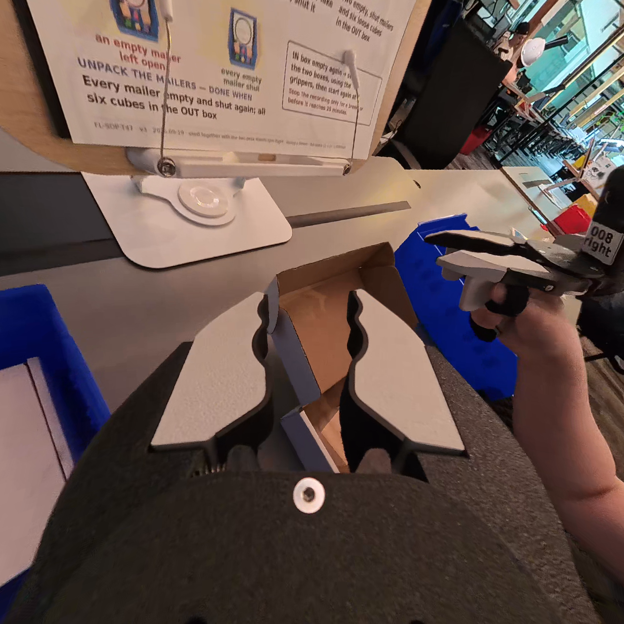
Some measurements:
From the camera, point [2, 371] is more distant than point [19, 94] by 28 millimeters.
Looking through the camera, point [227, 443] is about 64 millimeters away.
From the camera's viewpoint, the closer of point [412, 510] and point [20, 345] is point [412, 510].
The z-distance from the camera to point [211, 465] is 64 millimeters.
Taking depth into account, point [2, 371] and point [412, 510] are 226 millimeters apart.
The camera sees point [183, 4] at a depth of 144 millimeters.
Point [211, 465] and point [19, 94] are 194 millimeters apart.
